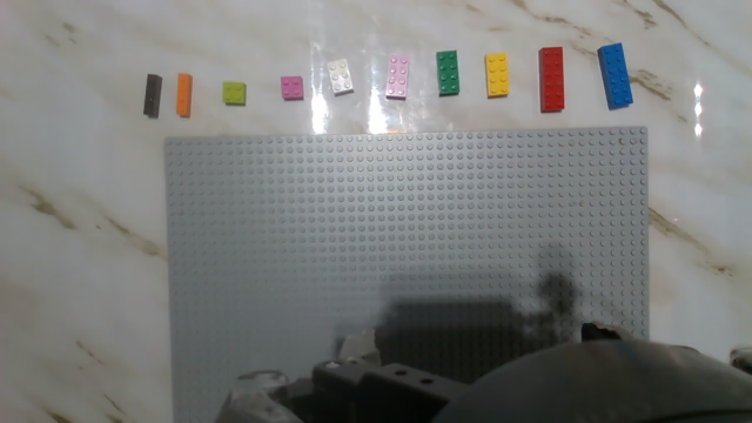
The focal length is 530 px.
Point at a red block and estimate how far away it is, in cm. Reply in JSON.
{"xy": [549, 53], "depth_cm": 41.5}
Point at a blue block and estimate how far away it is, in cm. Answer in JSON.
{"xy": [615, 74], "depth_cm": 41.4}
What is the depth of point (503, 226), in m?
0.423
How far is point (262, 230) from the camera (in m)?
0.425
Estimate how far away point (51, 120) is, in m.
0.424
